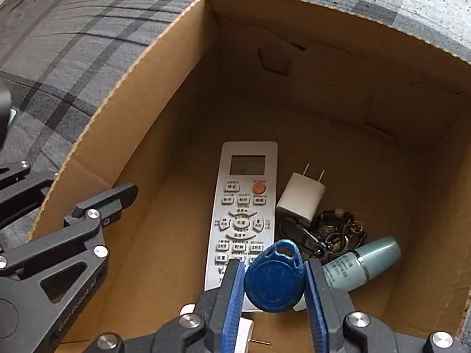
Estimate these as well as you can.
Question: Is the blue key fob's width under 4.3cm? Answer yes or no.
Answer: yes

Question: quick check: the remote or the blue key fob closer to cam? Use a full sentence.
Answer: Depth-wise, of the remote and the blue key fob, the nearer is the blue key fob.

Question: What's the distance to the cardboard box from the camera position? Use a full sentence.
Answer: The estimated depth of the cardboard box from the camera is 17.3cm.

